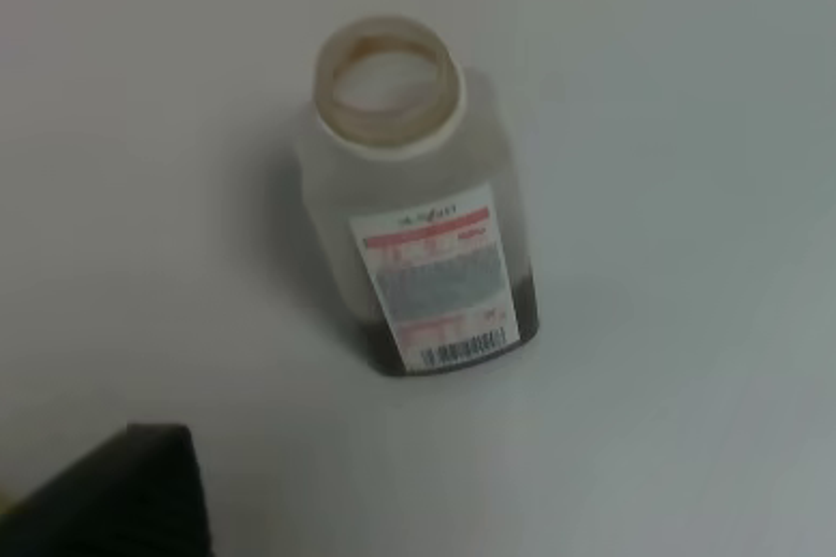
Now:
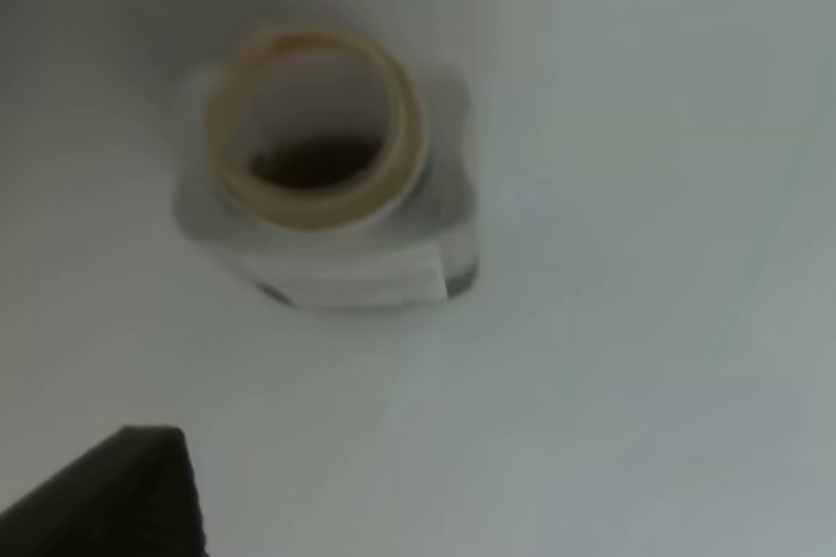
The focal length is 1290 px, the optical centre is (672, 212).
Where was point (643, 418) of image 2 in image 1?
[694, 402]
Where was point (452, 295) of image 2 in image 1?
[523, 337]
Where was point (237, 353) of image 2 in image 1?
[359, 424]
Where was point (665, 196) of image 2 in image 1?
[669, 241]
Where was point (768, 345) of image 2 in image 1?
[780, 327]
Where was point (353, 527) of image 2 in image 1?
[479, 533]
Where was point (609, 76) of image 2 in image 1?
[604, 169]
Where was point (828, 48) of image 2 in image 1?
[767, 114]
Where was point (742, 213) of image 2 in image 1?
[733, 239]
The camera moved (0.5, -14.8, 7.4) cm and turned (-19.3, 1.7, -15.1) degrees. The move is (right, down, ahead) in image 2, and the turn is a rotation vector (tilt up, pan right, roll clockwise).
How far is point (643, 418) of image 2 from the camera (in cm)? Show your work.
In image 1: (694, 402)
Lens distortion: small
Corrected for the turn = (694, 402) rotated by (19.3, -1.7, 15.1) degrees = (663, -38)
Parallax in y = -38 − 418 = -456 px
Pixels from centre = -38 − 212 = -250 px
Depth = (focal length × move down − pixels from centre × move ahead) / parallax = (1290 × (-14.8) − (-250) × 7.4) / (-456) = (-19092 − (-1850)) / (-456) = -17242 / (-456) = 37.8 cm
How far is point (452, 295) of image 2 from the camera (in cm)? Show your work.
In image 1: (523, 337)
Lens distortion: small
Corrected for the turn = (523, 337) rotated by (19.3, -1.7, 15.1) degrees = (509, -150)
Parallax in y = -150 − 295 = -445 px
Pixels from centre = -150 − 212 = -362 px
Depth = (focal length × move down − pixels from centre × move ahead) / parallax = (1290 × (-14.8) − (-362) × 7.4) / (-445) = (-19092 − (-2678.8)) / (-445) = -16413.2 / (-445) = 36.9 cm
